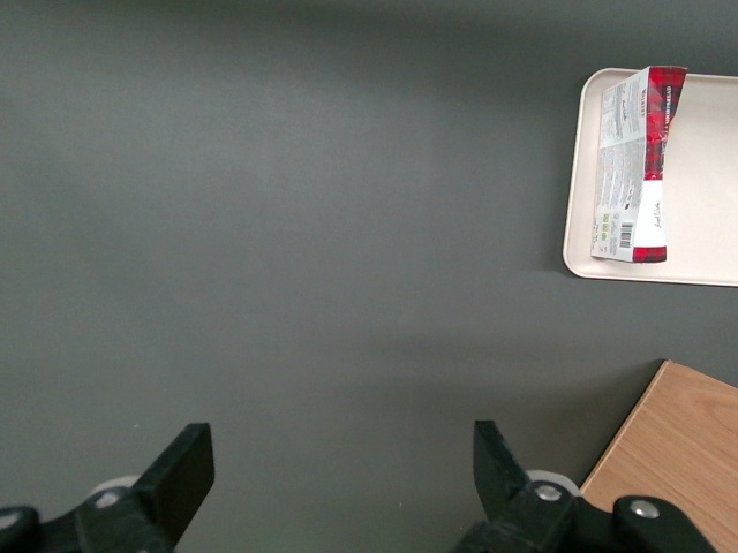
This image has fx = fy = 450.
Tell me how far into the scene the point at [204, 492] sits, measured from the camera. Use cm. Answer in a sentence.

The point at [204, 492] sits 13.9 centimetres from the camera.

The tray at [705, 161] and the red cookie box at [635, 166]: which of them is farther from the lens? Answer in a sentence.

Between the tray at [705, 161] and the red cookie box at [635, 166], the one lying at greater depth is the tray.

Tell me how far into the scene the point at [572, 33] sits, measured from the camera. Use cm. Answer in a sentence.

The range from the camera to the point at [572, 33] is 55.8 centimetres.

